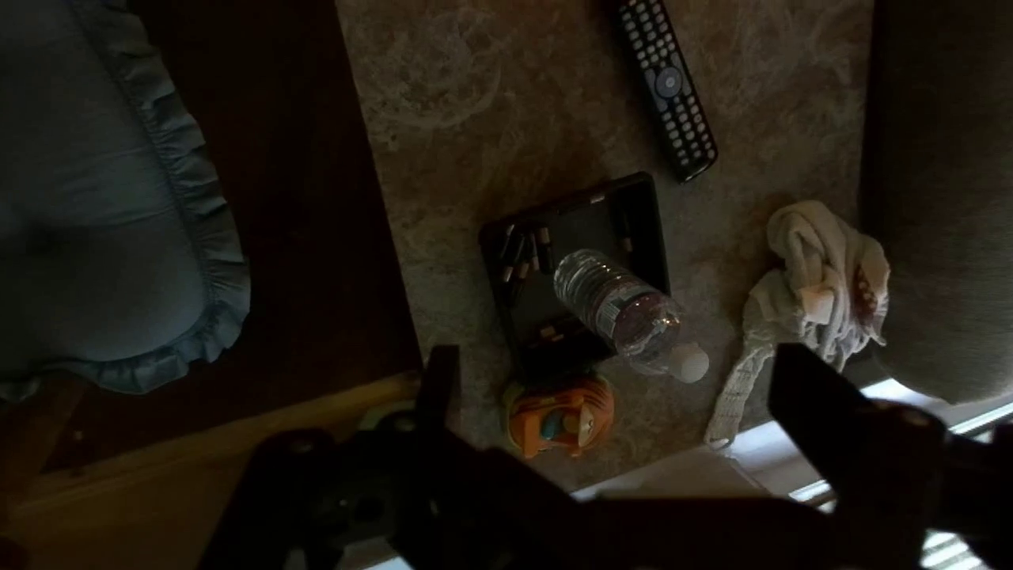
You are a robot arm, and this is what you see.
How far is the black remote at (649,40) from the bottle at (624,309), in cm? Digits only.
23.7
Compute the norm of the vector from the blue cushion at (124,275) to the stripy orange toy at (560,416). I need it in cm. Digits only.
43.7
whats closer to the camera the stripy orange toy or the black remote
black remote
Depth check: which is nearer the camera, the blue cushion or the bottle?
bottle
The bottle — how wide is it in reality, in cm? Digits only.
5.8
